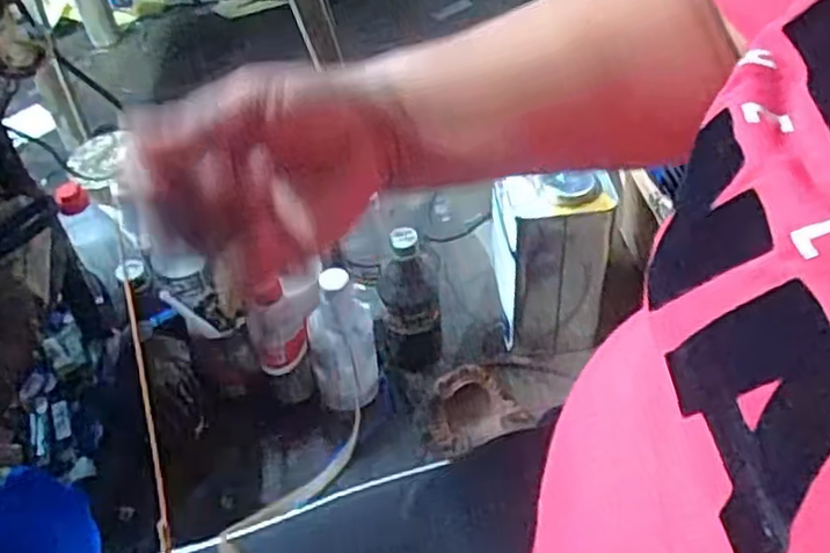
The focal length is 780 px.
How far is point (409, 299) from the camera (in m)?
0.81
